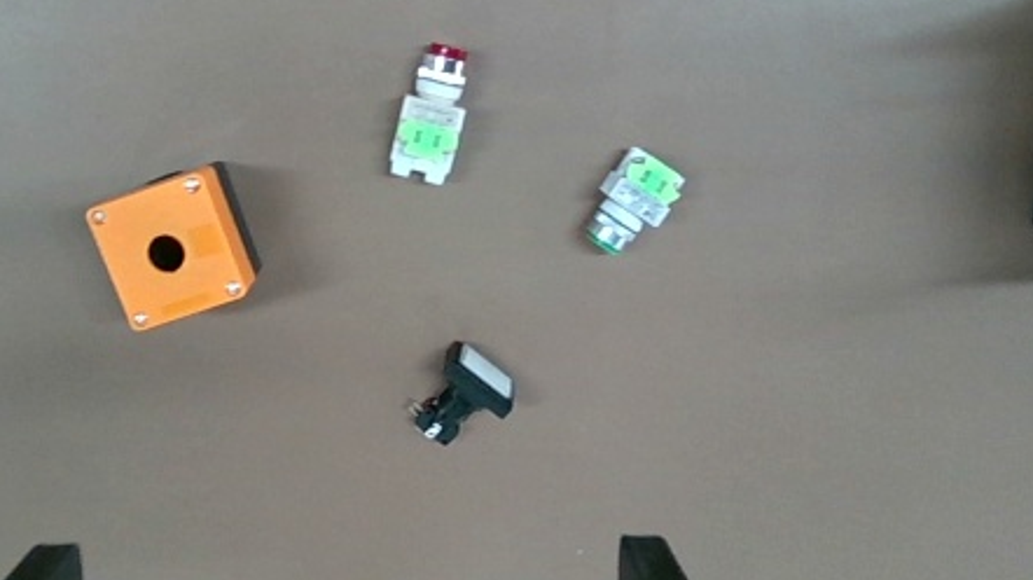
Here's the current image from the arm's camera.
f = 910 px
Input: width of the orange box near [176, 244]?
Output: 0.084 m.
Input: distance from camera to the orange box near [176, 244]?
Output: 0.532 m.
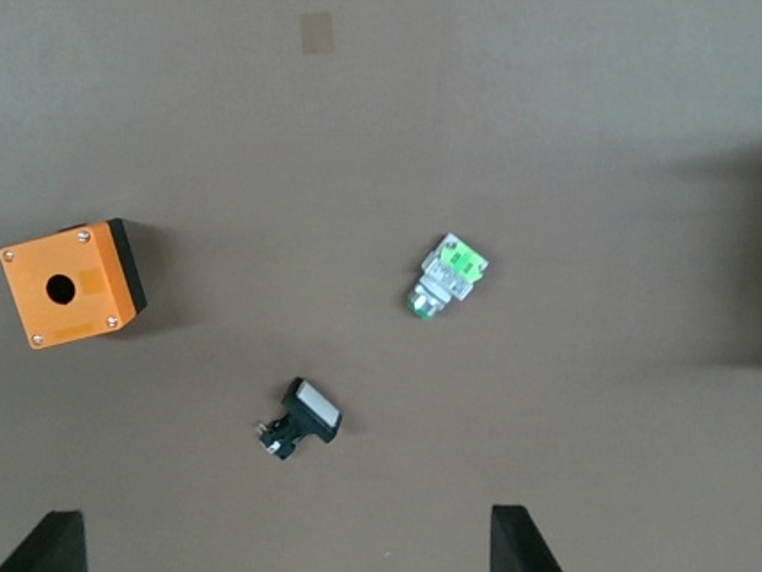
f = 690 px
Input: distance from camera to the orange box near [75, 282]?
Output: 0.487 m.
